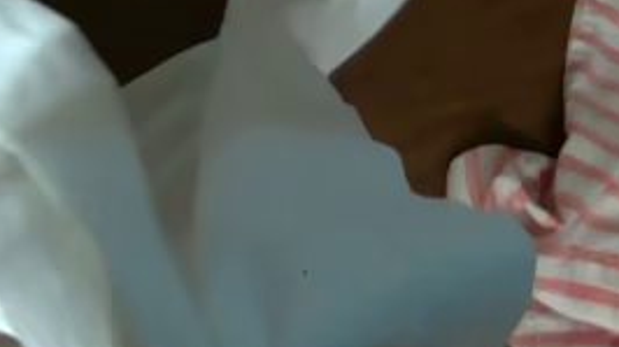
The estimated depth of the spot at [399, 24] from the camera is 17.6 inches.
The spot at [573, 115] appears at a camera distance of 17.5 inches.
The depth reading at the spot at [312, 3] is 16.4 inches.
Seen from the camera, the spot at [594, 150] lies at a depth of 17.0 inches.
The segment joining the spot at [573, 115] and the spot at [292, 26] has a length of 6.7 inches.
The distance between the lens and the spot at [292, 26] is 16.4 inches.
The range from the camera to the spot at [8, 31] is 14.5 inches.
